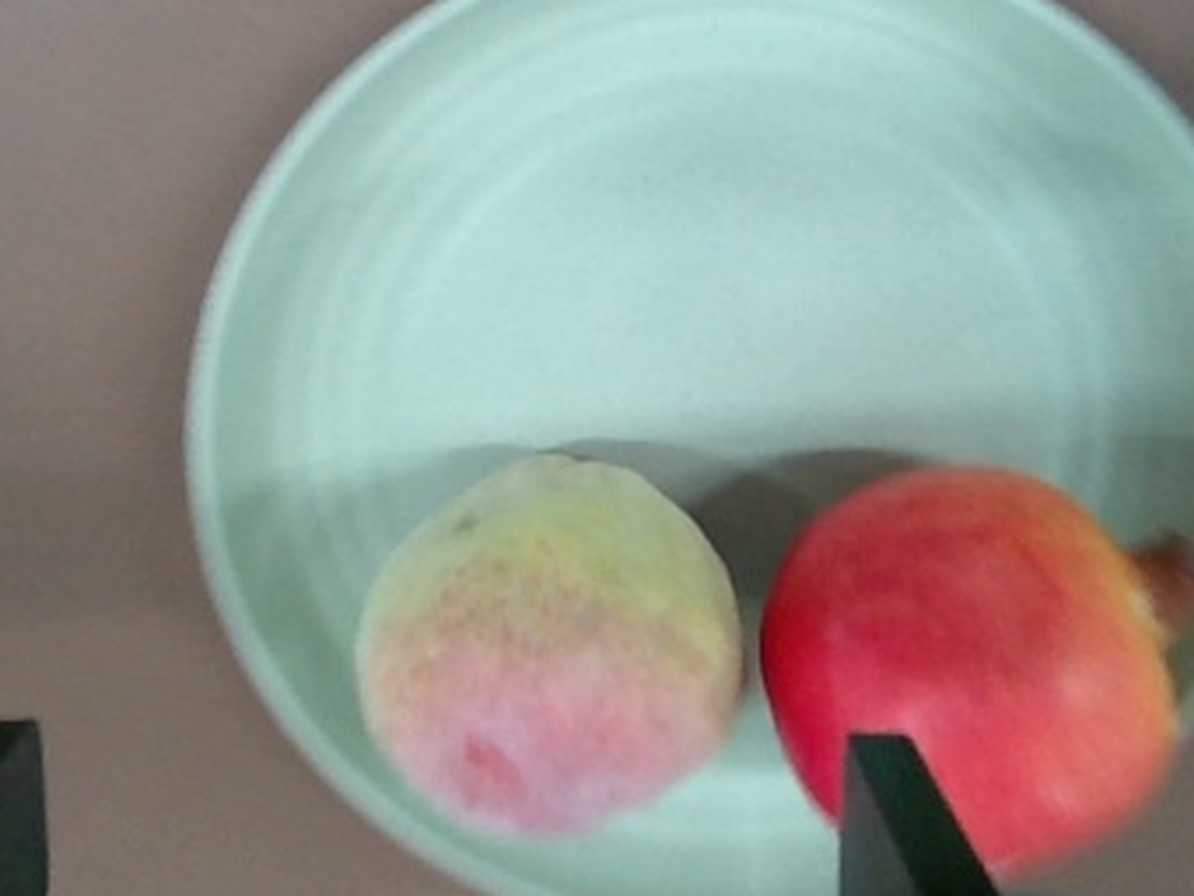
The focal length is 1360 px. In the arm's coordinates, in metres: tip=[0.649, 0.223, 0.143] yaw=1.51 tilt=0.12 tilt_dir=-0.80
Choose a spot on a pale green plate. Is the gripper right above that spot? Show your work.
Pale green plate: pixel (744, 89)
Spot straight below the gripper: (540, 402)
Gap right in the image ≈ 0.044 m
Gap up in the image ≈ 0.070 m
Image right, in the arm's axes = (cos(yaw), sin(yaw)) = (cos(1.51), sin(1.51)) = (0.061, 0.998)
Image up, in the arm's axes = (-sin(yaw), cos(yaw)) = (-0.998, 0.061)
Move = gap right × image right + gap up × image up = 0.044 × (0.061, 0.998) + 0.070 × (-0.998, 0.061) = (-0.067, 0.048) m
New position = tip + move = (0.649, 0.223) + (-0.067, 0.048) = (0.582, 0.271) m
Length of the move = √((-0.067)² + 0.048²) = 0.082 m
Lined up (within 0.02 m)? 0.082 ≥ 0.02, so no
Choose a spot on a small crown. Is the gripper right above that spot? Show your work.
Small crown: pixel (1174, 582)
Spot straight below the gripper: (540, 402)
Gap right in the image ≈ 0.127 m
Gap up in the image ≈ -0.023 m
Image right, in the arm's axes = (cos(yaw), sin(yaw)) = (cos(1.51), sin(1.51)) = (0.061, 0.998)
Image up, in the arm's axes = (-sin(yaw), cos(yaw)) = (-0.998, 0.061)
Move = gap right × image right + gap up × image up = 0.127 × (0.061, 0.998) + (-0.023) × (-0.998, 0.061) = (0.031, 0.125) m
New position = tip + move = (0.649, 0.223) + (0.031, 0.125) = (0.680, 0.348) m
Length of the move = √(0.031² + 0.125²) = 0.129 m
Lined up (within 0.02 m)? 0.129 ≥ 0.02, so no
